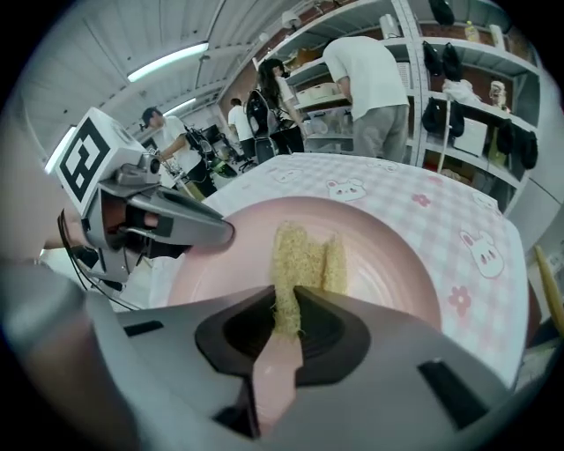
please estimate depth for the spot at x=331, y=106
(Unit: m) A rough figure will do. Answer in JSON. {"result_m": 1.19}
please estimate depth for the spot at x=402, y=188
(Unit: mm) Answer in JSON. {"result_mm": 206}
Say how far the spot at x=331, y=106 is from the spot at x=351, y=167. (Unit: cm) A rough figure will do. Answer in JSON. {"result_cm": 151}
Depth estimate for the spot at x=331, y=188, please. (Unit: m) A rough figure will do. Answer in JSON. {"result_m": 0.27}
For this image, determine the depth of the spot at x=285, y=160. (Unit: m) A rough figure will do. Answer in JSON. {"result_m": 0.49}
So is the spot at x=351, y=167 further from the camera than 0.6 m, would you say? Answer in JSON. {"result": false}
